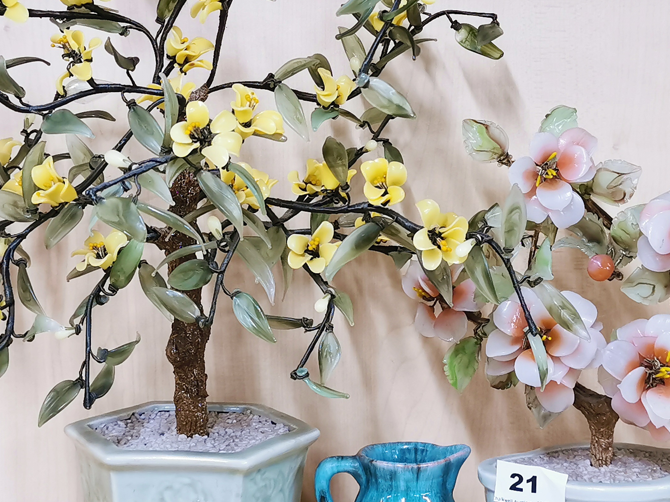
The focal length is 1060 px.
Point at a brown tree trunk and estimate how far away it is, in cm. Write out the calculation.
Position in the image: (186, 332)
Endpoints: (182, 172), (191, 434)
Size in pixels = sqrt((191 - 182)**2 + (434 - 172)**2) = 262 px
True size ~ 16.8 cm
Depth = focal length * true size / size in pixels = 1060 * 16.8 / 262 = 68.0 cm
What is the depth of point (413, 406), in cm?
77.5
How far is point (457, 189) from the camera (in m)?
0.773
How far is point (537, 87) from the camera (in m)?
0.777
